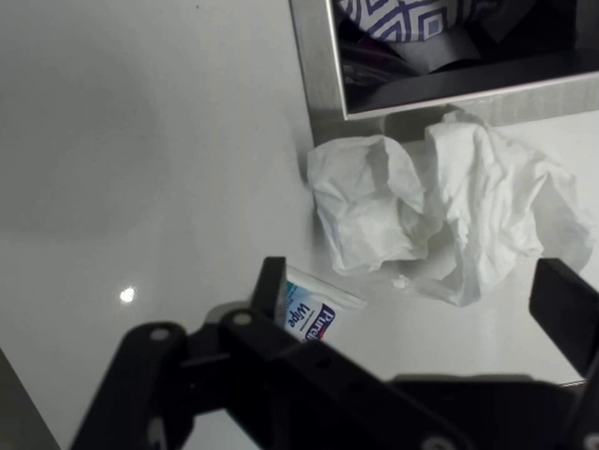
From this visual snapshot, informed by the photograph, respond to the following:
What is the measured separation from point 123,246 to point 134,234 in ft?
0.033

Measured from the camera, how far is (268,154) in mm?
229

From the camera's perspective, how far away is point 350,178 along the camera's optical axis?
0.772 feet

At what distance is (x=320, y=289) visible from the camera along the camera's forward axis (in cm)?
26.0

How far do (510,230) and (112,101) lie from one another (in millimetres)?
193

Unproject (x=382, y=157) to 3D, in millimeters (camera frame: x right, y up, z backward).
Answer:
(42, 34, -231)

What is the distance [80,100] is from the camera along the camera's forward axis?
0.716ft

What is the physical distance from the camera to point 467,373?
292mm

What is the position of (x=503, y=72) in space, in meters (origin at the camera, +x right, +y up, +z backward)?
(0.115, 0.086, -0.253)

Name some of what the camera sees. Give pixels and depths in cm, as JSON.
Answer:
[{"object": "wipe packet", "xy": [312, 309], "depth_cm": 26.5}, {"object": "counter", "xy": [107, 125], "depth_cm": 22.3}, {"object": "bin", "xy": [574, 96], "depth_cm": 21.8}, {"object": "crumpled tissue", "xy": [488, 212], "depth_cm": 20.1}]

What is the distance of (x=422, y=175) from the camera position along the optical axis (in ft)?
0.754

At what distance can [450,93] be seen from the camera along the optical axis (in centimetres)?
22.6

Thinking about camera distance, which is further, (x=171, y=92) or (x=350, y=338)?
(x=350, y=338)

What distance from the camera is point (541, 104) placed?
0.720 ft

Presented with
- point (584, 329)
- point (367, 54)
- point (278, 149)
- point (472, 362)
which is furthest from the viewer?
point (367, 54)

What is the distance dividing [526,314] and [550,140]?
0.109m

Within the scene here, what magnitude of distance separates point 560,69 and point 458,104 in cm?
6.6

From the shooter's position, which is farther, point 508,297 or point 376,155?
point 508,297
